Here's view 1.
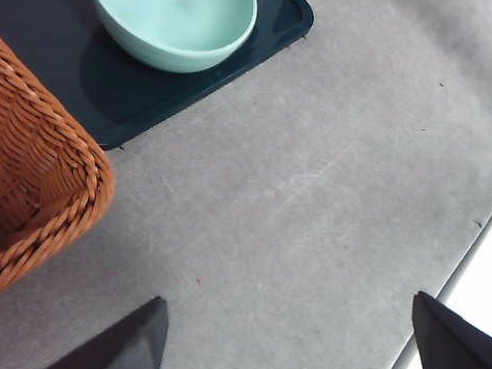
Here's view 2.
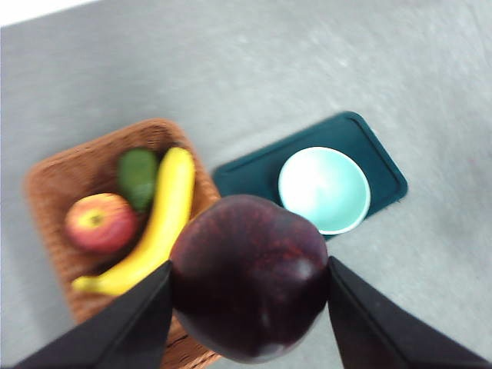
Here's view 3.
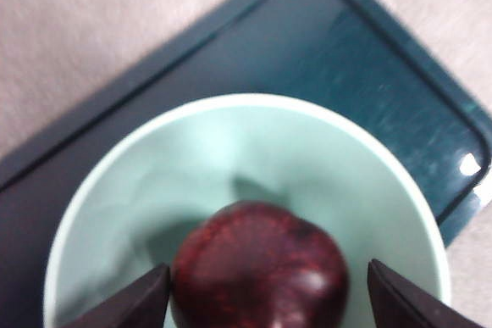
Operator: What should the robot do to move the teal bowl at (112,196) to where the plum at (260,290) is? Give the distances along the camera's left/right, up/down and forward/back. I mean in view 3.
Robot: right 0.050 meters, then down 0.022 meters, then back 0.032 meters
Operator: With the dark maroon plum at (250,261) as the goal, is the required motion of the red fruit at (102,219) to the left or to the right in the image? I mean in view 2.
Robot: right
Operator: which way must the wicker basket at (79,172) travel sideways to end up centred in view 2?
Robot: right
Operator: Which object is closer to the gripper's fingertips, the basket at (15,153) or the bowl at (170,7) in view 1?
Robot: the basket
